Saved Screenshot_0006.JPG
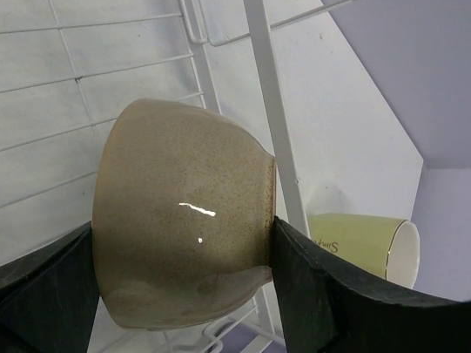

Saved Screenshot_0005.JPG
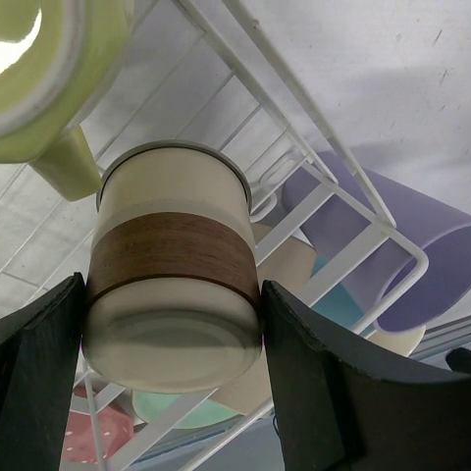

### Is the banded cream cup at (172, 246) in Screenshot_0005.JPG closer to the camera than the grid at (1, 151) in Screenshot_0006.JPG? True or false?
True.

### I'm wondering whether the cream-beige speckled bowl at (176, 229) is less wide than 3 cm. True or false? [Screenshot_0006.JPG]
False.

